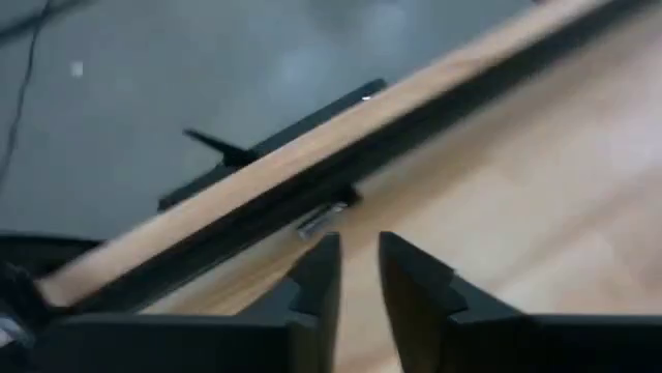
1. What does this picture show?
A blurry, tilted view past two dark gripper fingers shows a small shiny cylindrical object by a dark strip along the edge of a light wooden surface, with a grey floor beyond.
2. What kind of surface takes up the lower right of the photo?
A light wooden surface
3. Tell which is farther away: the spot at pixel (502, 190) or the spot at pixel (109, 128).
It would be the spot at pixel (109, 128).
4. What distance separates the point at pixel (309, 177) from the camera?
I'd say 20.1 cm.
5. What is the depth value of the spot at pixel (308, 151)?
Estimated at 20.0 cm.
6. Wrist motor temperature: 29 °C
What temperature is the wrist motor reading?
The wrist motor is reading 29 °C.
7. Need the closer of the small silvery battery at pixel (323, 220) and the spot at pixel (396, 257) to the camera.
The spot at pixel (396, 257) is the nearer one.
